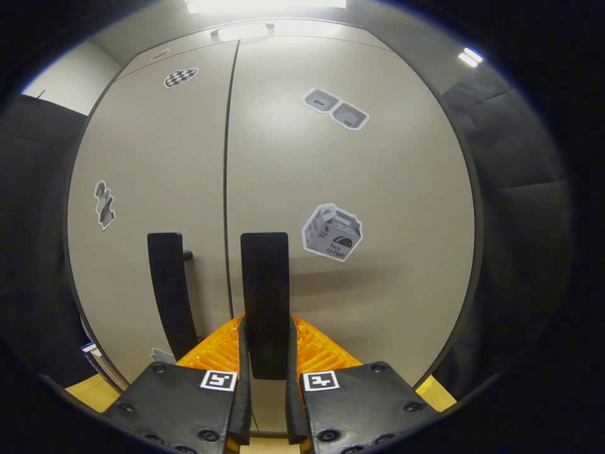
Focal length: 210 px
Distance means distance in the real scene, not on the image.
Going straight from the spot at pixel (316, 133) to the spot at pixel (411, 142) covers 9.7 cm.
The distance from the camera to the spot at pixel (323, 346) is 8.8 cm.
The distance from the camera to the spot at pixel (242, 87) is 15.9 cm.
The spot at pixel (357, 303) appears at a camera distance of 16.1 cm.
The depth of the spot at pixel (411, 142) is 16.5 cm.
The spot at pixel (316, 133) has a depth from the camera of 16.1 cm.
